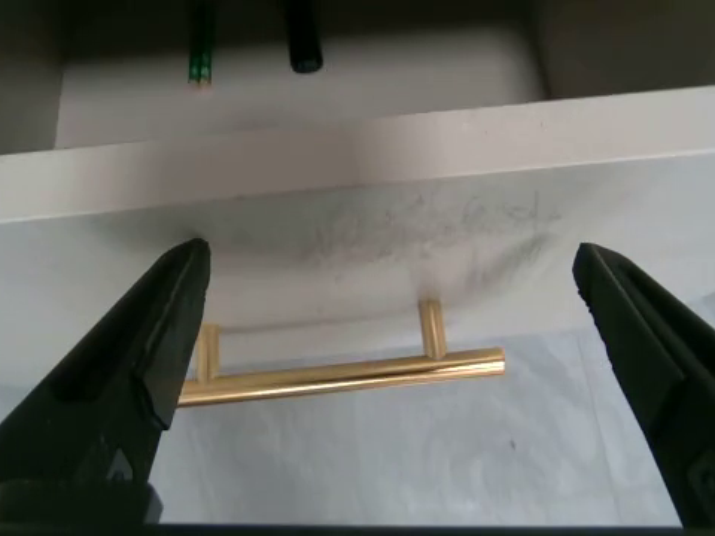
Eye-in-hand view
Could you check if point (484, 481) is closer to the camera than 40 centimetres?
no
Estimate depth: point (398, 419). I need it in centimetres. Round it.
62 centimetres
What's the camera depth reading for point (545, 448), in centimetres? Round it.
61 centimetres
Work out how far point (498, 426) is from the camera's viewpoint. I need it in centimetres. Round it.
62 centimetres
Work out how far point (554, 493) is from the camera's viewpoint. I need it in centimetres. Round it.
60 centimetres
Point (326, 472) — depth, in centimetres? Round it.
61 centimetres
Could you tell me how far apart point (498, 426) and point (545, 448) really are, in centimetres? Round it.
6 centimetres
